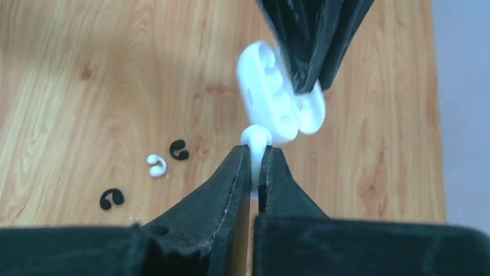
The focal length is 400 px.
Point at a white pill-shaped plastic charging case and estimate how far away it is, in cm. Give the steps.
Position in the image: (289, 113)
Endpoints: (237, 66), (318, 130)
Apparent size = √((318 - 237)² + (130 - 66)²) = 103 px
Actual size ≈ 6.7 cm
Distance = focal length × actual size / apparent size = 400 × 6.7 / 103 = 26.0 cm
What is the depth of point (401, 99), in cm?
70.3
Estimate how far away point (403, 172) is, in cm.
65.4
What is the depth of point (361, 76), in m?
0.680
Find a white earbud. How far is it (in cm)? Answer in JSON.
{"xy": [155, 160], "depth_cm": 49.0}
